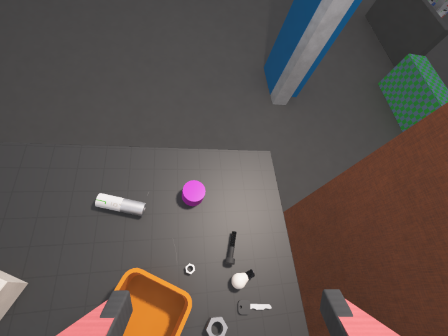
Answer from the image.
<question>The key - up or down from the tool axis in the wrist image?</question>
<answer>down</answer>
<question>distance left right from fingers to the bulb in cm?</question>
<answer>2.5 to the right</answer>
<question>What's the distance from my viewpoint to the nut located at (193, 267) in cm? Leave out the unit.</question>
<answer>35.6</answer>
